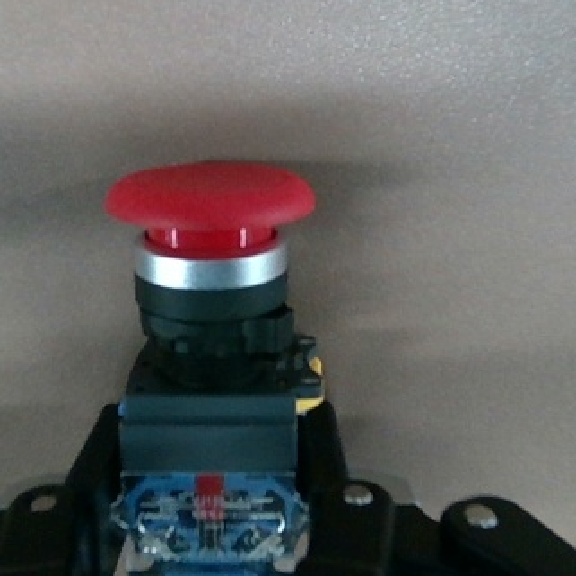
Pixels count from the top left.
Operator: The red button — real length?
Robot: 0.040 metres
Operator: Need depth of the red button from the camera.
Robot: 0.129 metres
